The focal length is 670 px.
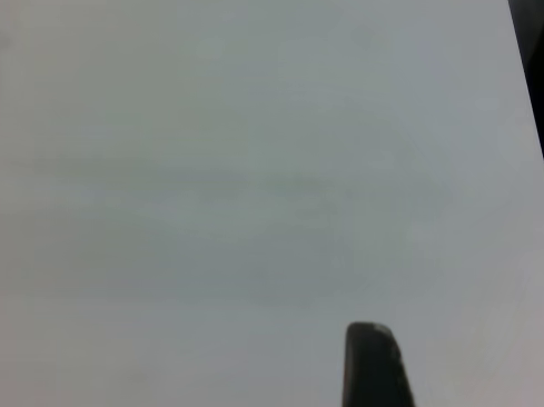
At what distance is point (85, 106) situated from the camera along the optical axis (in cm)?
55.7

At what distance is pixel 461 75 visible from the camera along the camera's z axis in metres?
0.615

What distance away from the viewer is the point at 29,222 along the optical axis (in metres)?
0.501

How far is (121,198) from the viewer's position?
51.9cm

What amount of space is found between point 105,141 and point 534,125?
36.5 cm

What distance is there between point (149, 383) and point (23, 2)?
0.368 m

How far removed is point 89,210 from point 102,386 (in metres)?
0.134

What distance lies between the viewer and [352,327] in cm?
48.7

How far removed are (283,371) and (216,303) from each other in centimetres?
6.7

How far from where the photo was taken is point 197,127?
559 mm

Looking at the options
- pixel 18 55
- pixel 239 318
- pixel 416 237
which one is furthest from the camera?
pixel 18 55

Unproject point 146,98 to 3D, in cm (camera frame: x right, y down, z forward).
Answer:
(-10.6, -8.9, 56.8)

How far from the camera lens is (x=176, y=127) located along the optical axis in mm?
557

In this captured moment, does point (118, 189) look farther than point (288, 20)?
No

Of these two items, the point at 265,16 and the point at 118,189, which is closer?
the point at 118,189

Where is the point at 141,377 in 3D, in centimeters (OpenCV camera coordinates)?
(-8.7, 11.7, 45.5)

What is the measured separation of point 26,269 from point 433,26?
1.385 ft

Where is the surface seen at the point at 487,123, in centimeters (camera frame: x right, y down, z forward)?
(18.4, -6.8, 59.0)

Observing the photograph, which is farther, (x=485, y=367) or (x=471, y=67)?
(x=471, y=67)

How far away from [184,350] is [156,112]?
0.205 metres

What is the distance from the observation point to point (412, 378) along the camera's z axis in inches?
18.68

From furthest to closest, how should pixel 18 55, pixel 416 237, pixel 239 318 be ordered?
pixel 18 55
pixel 416 237
pixel 239 318

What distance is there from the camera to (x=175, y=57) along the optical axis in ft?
1.943
